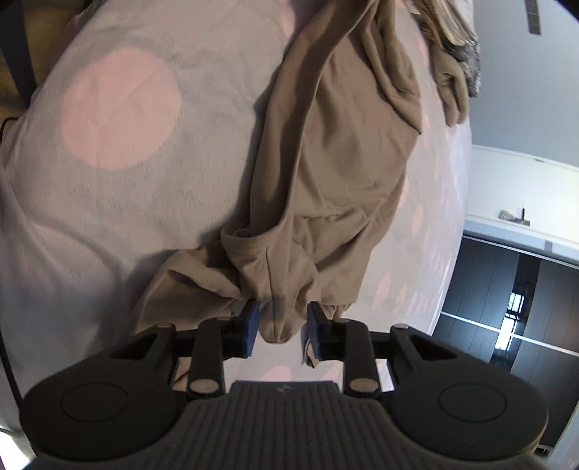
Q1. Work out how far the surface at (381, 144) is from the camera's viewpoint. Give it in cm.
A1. 30.7 cm

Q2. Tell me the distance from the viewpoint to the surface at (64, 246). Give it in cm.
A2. 11.0 cm

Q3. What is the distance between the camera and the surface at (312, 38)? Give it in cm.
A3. 17.8 cm

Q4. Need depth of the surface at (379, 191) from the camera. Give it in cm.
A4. 30.6 cm

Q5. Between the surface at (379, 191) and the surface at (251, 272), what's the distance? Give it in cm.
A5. 22.0 cm

